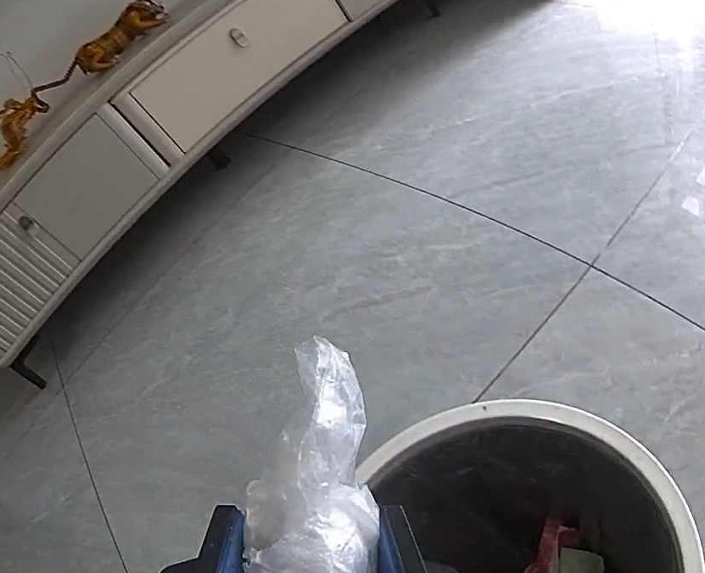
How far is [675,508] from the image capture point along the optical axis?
227 mm

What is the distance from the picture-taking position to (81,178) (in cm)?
103.2

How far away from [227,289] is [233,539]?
0.925 meters

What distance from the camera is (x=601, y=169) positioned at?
0.774 metres

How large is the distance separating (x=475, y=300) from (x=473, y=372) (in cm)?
11.5

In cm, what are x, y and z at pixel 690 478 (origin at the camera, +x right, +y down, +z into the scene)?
(36.5, 18.0, 44.3)

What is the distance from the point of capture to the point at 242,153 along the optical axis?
4.451 ft

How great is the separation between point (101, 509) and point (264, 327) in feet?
1.433

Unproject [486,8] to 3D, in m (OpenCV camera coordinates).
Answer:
(0.398, -0.829, 1.342)

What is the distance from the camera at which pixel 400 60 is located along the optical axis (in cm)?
131.5

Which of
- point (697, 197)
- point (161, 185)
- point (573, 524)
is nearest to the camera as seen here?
point (573, 524)

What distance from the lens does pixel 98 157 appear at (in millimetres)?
1040

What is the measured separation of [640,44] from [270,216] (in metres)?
0.928

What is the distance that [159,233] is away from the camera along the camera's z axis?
4.244 ft

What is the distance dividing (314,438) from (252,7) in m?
1.247

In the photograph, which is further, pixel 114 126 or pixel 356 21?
pixel 356 21

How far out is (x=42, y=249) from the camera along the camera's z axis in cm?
102.7

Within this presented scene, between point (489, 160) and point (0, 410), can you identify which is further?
point (0, 410)

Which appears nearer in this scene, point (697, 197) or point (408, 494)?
point (408, 494)

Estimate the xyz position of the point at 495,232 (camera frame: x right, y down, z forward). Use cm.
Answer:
(21.9, -8.8, 78.3)

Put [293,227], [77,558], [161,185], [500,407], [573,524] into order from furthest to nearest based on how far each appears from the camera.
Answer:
[161,185]
[293,227]
[77,558]
[573,524]
[500,407]

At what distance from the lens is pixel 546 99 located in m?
0.951

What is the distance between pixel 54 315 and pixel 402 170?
41.33 inches
